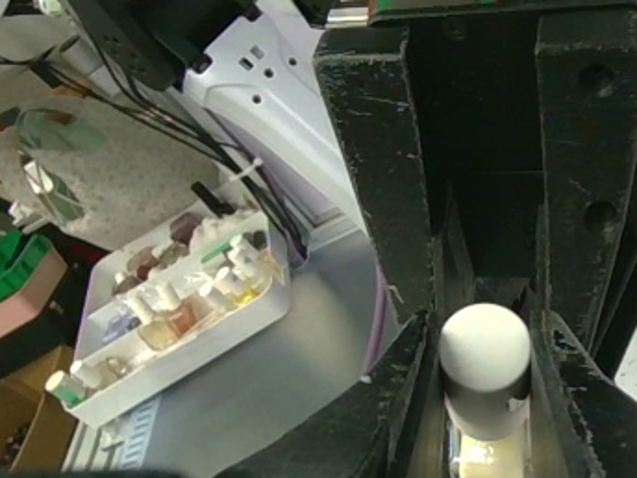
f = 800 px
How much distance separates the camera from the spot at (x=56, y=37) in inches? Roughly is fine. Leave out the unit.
33
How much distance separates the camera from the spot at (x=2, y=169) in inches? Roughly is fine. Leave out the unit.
42
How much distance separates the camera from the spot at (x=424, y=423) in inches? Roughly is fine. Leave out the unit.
4
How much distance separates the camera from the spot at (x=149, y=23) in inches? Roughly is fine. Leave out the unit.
20
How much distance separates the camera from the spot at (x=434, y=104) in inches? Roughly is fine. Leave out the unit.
7
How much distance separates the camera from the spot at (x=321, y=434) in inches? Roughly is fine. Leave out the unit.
3
